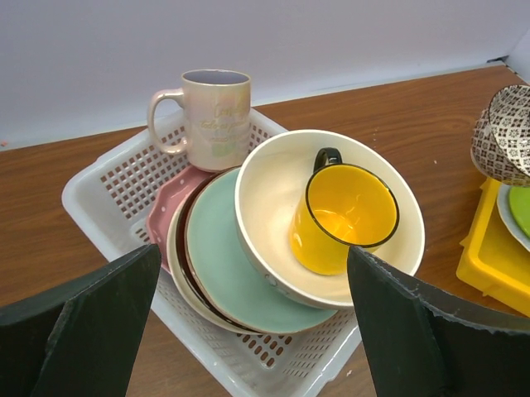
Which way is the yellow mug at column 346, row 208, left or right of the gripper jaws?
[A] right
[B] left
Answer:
[A] right
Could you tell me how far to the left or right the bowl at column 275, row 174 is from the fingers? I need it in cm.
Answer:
1.5 cm to the right
